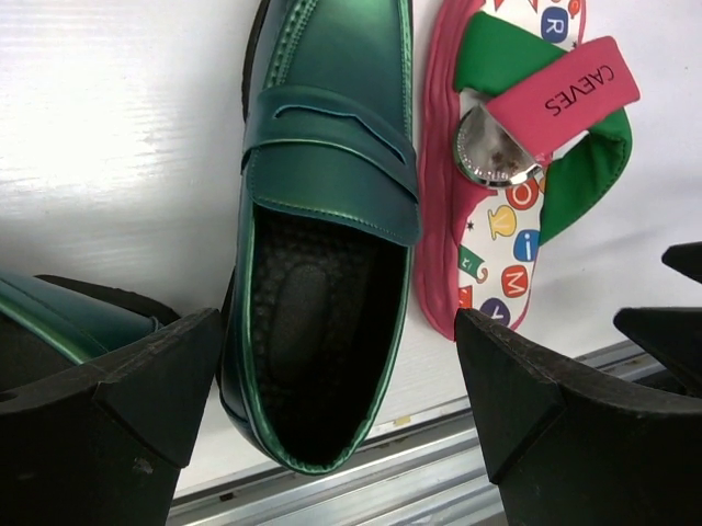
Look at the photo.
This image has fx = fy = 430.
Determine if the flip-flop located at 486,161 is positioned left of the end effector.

no

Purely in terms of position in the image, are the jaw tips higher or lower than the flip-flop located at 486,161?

lower

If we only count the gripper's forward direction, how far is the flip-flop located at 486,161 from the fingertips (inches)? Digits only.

4.4

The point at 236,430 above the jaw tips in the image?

no

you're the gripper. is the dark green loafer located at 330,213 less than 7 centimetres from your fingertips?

yes

